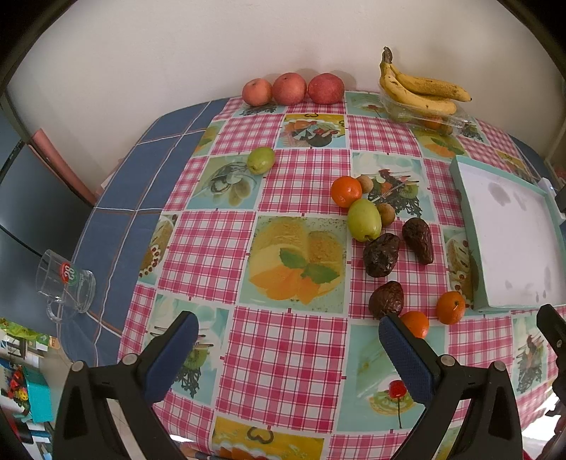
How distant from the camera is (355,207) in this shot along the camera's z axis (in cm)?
22.7

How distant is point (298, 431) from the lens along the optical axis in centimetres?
15.9

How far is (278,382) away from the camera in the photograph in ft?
0.615

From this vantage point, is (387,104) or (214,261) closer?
(214,261)

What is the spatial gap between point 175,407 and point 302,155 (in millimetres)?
389

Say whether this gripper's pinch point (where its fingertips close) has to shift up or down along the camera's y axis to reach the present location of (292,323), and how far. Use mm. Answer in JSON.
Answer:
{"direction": "down", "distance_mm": 42}

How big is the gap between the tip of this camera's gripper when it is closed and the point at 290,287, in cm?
10.3

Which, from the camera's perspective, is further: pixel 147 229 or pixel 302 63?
pixel 302 63

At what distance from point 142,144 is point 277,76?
40.1 centimetres

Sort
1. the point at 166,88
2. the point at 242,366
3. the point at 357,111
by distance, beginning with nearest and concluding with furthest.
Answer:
the point at 242,366
the point at 357,111
the point at 166,88

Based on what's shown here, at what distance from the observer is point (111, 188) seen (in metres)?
0.394

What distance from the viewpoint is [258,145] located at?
13.43 inches

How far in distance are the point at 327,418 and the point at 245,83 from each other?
66.9cm

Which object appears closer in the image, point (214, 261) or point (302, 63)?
point (214, 261)

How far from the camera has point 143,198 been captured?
344 millimetres

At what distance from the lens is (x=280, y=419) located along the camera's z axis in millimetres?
167

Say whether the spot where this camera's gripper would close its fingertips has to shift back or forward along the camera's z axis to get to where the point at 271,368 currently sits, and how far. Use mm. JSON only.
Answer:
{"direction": "forward", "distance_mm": 65}

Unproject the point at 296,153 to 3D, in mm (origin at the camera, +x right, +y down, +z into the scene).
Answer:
(16, -152, 321)

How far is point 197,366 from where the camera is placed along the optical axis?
0.204 meters

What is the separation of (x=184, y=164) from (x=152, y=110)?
0.407 metres

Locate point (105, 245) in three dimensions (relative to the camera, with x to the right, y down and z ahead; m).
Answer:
(-0.350, -0.008, 0.314)

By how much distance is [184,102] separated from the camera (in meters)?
0.489

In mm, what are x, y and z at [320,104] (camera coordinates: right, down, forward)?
(74, -311, 391)

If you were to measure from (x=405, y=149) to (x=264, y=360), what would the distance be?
0.364 m

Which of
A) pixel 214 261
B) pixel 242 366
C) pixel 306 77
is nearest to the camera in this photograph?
pixel 242 366

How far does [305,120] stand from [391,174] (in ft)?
0.634

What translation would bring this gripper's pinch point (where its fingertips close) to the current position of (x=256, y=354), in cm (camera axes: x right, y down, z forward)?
(-3.0, 7.4, 7.4)
